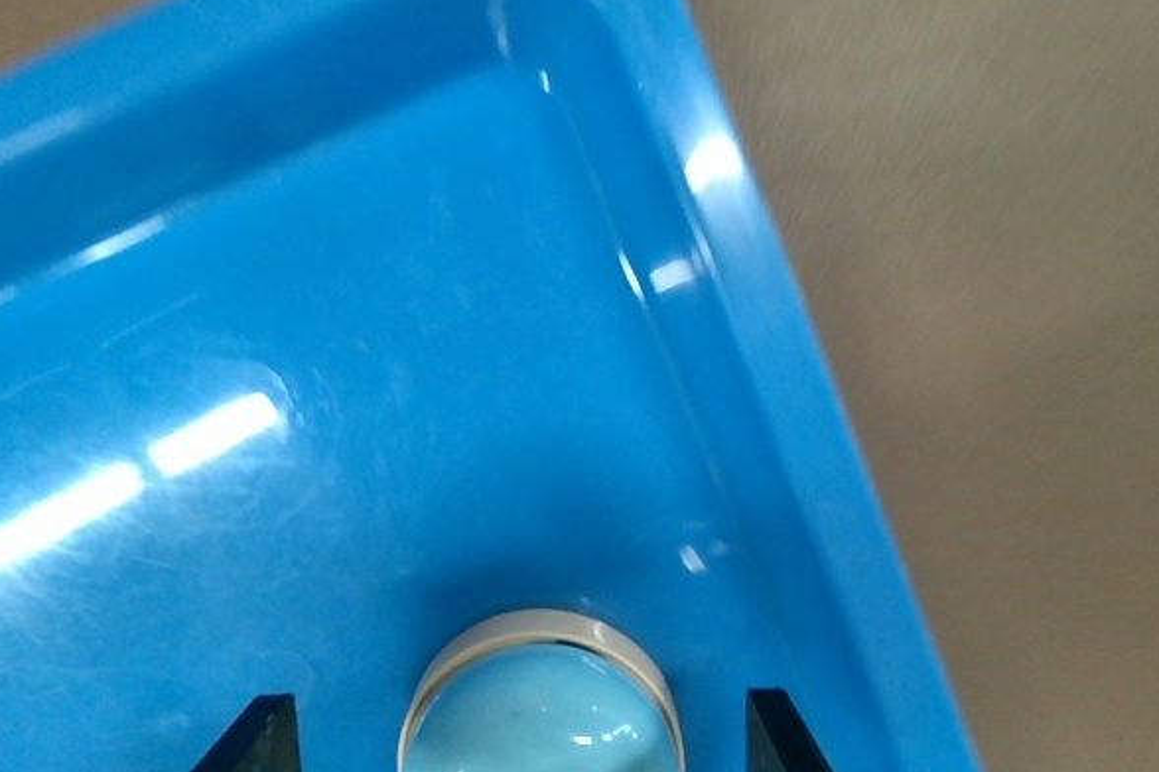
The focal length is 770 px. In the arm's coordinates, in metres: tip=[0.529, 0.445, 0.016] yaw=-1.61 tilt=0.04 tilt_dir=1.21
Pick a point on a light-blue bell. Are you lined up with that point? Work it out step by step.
Light-blue bell: pixel (539, 769)
Where the gripper would land: (521, 705)
Offset right in the image ≈ 0.005 m
Offset up in the image ≈ -0.003 m
Image right, in the arm's axes = (cos(yaw), sin(yaw)) = (cos(-1.61), sin(-1.61)) = (-0.039, -0.999)
Image up, in the arm's axes = (-sin(yaw), cos(yaw)) = (0.999, -0.039)
Move = offset right × image right + offset up × image up = 0.005 × (-0.039, -0.999) + (-0.003) × (0.999, -0.039) = (-0.003, -0.005) m
Goal = tip + move = (0.529, 0.445) + (-0.003, -0.005) = (0.526, 0.440) m
Length of the move = √((-0.003)² + (-0.005)²) = 0.006 m
Lined up (within 0.02 m)? 0.006 < 0.02, so yes
